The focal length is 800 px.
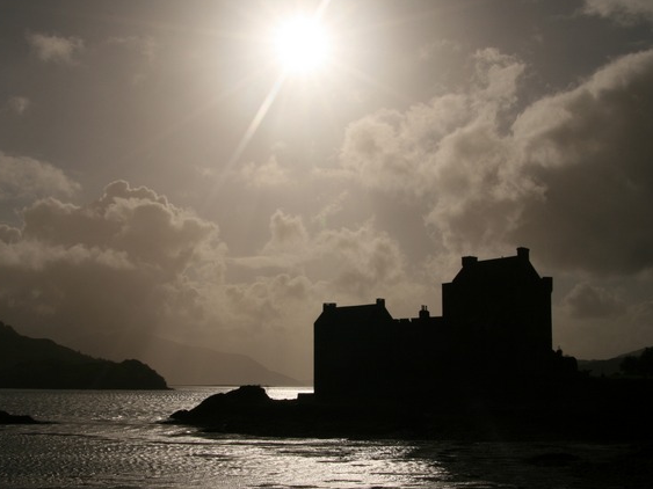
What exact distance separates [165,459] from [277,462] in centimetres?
772

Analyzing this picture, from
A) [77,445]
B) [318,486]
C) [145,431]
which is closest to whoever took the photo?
[318,486]

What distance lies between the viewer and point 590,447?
155 feet

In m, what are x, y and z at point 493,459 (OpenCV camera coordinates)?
(8.74, 11.27, 41.64)

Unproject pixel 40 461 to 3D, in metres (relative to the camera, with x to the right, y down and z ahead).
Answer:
(-16.53, 12.56, 45.76)

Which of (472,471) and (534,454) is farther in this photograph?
(534,454)

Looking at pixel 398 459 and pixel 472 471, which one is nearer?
pixel 472 471

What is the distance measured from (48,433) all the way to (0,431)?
5.32 meters

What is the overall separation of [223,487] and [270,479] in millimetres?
3078

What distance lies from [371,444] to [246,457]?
442 inches

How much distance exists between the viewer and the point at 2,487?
109 feet

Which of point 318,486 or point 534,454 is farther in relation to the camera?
point 534,454

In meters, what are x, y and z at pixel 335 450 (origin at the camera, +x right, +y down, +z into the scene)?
(0.60, 13.19, 50.89)

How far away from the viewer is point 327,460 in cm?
4376

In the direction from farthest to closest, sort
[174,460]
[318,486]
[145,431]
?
[145,431]
[174,460]
[318,486]

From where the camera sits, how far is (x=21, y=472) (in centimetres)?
3991

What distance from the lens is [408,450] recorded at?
162ft

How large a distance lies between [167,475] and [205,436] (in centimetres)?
3163

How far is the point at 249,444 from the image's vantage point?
58165 mm

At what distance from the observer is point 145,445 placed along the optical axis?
192 ft

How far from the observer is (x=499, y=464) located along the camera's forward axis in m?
39.1

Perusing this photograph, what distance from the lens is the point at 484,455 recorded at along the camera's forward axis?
43787 millimetres

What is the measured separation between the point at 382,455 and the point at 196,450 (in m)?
14.1
